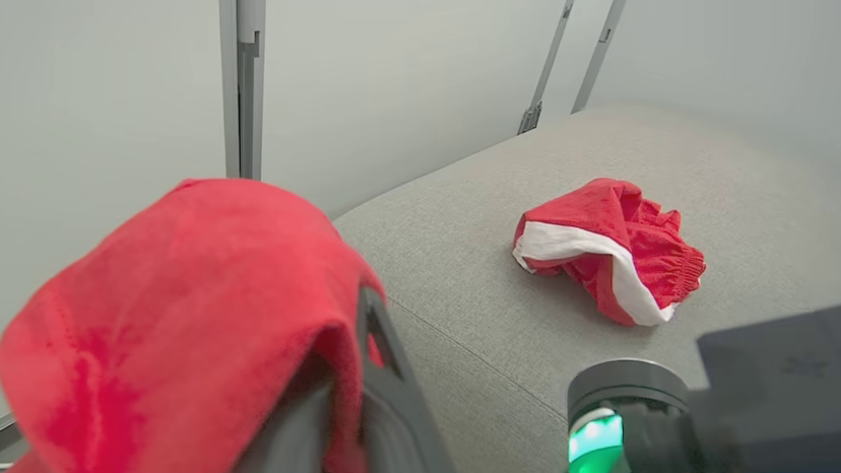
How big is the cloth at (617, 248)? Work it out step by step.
Actual size ≈ 16.3 cm
Edge pixels: (542, 205), (691, 291)
Size in pixels = √((691 − 542)² + (291 − 205)²) = 172 px
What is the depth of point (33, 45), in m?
0.472
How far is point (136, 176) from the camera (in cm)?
62.7
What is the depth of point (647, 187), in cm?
71.1
